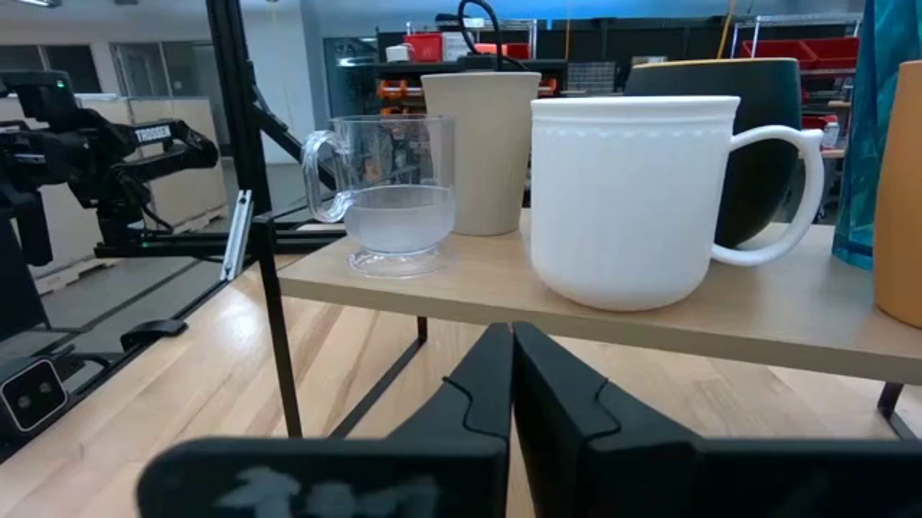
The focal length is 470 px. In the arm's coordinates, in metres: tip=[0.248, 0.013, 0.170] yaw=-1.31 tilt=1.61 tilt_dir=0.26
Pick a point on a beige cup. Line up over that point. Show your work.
Beige cup: at (484, 98)
Where the gripper would land: below the image
Offset right in the image ≈ 0.003 m
Offset up in the image ≈ 0.206 m
Image right, in the arm's axes = (cos(yaw), sin(yaw)) = (cos(-1.31), sin(-1.31)) = (0.258, -0.966)
Image up, in the arm's axes = (-sin(yaw), cos(yaw)) = (0.966, 0.258)
Move = offset right × image right + offset up × image up = 0.003 × (0.258, -0.966) + 0.206 × (0.966, 0.258) = (0.200, 0.050) m
Target = tip + move = (0.248, 0.013) + (0.200, 0.050) = (0.448, 0.063) m
Length of the move = √(0.200² + 0.050²) = 0.206 m
Lined up before moving (within 0.02 m)? 0.206 ≥ 0.02, so no
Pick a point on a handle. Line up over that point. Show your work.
Handle: at (332, 215)
Where the gripper would land: below the image
Offset right in the image ≈ -0.079 m
Offset up in the image ≈ 0.137 m
Image right, in the arm's axes = (cos(yaw), sin(yaw)) = (cos(-1.31), sin(-1.31)) = (0.258, -0.966)
Image up, in the arm's axes = (-sin(yaw), cos(yaw)) = (0.966, 0.258)
Move = offset right × image right + offset up × image up = -0.079 × (0.258, -0.966) + 0.137 × (0.966, 0.258) = (0.112, 0.112) m
Target = tip + move = (0.248, 0.013) + (0.112, 0.112) = (0.360, 0.125) m
Length of the move = √(0.112² + 0.112²) = 0.158 m
Lined up before moving (within 0.02 m)? 0.158 ≥ 0.02, so no
